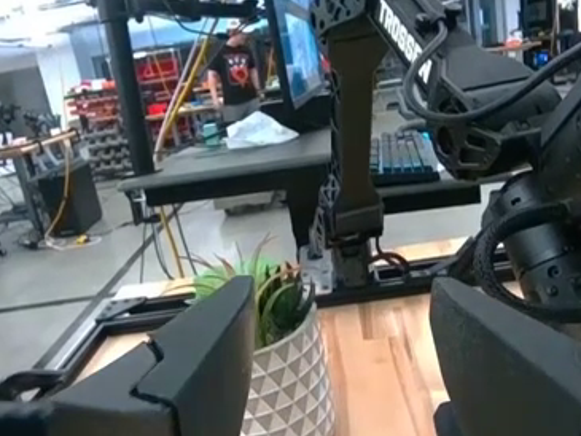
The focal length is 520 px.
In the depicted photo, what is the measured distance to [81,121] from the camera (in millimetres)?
4558

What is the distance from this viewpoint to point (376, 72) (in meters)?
0.531

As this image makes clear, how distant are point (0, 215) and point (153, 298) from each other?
4058mm

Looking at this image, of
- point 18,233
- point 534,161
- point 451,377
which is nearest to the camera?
point 451,377

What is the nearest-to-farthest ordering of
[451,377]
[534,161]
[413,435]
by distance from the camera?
[451,377] → [534,161] → [413,435]

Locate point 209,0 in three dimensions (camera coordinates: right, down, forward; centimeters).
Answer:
(-18.8, -50.4, 118.5)

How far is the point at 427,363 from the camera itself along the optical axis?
0.546 m

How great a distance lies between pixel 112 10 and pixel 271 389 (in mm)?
948

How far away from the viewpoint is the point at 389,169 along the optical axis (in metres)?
0.965

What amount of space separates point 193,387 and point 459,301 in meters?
0.050

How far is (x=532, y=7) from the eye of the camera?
459.5 centimetres

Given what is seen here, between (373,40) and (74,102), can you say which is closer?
(373,40)

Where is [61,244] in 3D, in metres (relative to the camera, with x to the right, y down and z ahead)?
(-1.848, 0.210, 4.172)

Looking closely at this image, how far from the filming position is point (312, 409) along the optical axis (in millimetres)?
433

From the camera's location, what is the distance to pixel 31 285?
11.376ft

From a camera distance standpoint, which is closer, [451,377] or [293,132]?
[451,377]

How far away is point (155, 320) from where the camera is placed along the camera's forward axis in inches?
28.82

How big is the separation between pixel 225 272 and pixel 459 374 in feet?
1.179

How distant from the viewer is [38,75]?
15.441 ft

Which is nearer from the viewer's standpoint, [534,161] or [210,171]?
[534,161]

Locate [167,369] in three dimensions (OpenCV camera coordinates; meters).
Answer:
(-0.016, 0.019, 0.066)

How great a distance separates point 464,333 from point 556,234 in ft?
0.668

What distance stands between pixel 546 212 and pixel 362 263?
0.446 metres
